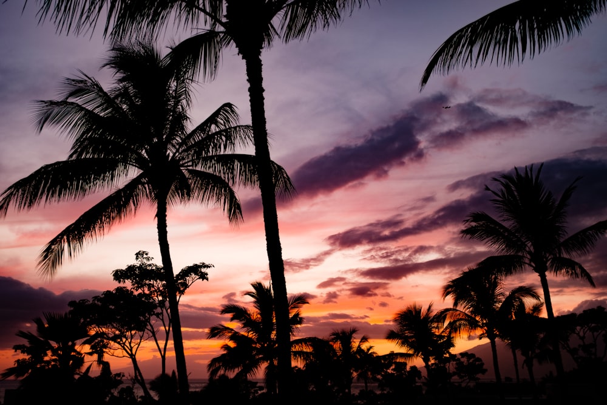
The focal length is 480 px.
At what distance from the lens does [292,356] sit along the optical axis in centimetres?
2331

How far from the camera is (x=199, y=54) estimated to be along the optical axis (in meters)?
9.59

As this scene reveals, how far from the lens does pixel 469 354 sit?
1357 inches

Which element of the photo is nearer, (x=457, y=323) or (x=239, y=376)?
(x=239, y=376)

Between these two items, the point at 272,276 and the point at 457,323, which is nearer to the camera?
the point at 272,276

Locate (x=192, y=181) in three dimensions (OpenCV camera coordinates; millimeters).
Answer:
(-3347, -642, 14422)

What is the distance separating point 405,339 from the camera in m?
33.2

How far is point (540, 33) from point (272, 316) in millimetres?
21366

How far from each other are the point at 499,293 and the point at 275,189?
21327mm

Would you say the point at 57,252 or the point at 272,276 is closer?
the point at 272,276

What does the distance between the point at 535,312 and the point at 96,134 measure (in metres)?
36.0

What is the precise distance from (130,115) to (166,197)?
2.78 meters

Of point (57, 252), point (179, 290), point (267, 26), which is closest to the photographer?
point (267, 26)

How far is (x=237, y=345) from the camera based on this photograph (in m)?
23.9

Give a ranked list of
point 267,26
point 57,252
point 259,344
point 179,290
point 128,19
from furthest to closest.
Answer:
point 259,344 > point 179,290 > point 57,252 > point 267,26 > point 128,19

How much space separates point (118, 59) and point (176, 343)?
8.07m

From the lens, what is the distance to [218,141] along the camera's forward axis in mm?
14055

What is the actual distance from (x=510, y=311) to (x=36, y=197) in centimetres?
2612

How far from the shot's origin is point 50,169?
1233 centimetres

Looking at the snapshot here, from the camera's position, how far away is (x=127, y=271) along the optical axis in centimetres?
2036

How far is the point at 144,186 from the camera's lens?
14.1 m

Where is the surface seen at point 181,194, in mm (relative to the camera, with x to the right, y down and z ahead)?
(-3773, -245, 14797)

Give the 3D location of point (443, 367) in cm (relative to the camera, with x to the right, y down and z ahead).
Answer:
(920, 1082, 3139)
